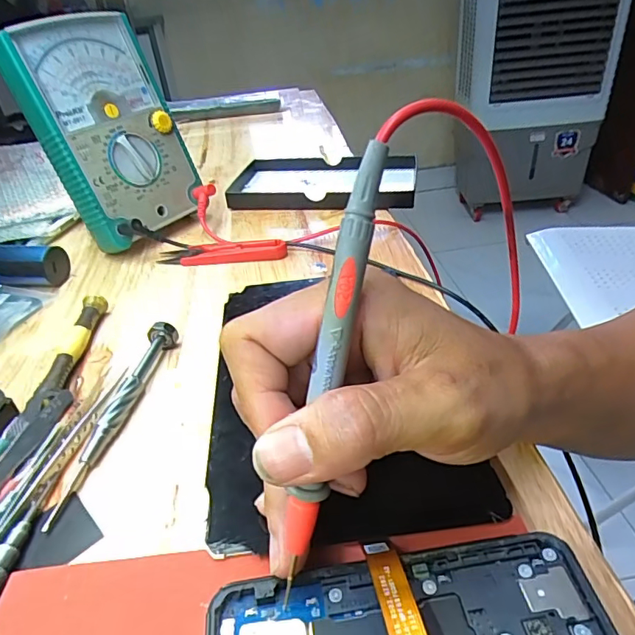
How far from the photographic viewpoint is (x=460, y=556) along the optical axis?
17.2 centimetres

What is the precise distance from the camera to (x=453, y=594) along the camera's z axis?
0.540 feet

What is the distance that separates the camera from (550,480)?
8.26 inches

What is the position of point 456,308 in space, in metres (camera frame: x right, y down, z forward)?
(0.093, -0.006, 0.336)

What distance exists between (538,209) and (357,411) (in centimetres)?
221.9

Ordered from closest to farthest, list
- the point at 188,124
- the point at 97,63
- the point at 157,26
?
the point at 97,63 → the point at 188,124 → the point at 157,26

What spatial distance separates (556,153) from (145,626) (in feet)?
7.162

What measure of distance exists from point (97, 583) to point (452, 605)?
126 millimetres

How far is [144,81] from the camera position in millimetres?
419

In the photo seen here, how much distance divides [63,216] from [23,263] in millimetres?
114

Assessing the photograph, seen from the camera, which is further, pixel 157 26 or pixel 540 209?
pixel 540 209

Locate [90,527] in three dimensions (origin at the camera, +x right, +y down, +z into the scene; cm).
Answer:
(-9.5, 8.8, 21.0)

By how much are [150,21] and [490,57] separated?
47.31 inches

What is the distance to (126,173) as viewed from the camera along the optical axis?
1.326 feet

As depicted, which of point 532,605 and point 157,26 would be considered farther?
point 157,26

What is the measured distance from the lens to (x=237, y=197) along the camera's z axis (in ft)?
1.536

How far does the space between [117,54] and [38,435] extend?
0.314 m

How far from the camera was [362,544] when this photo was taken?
0.185 meters

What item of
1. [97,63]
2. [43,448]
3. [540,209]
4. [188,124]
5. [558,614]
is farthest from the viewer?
[540,209]

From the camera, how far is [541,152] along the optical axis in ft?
6.314

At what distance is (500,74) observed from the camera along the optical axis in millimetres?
1768

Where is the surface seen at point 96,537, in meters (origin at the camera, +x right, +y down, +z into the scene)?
(-0.091, 0.090, 0.206)
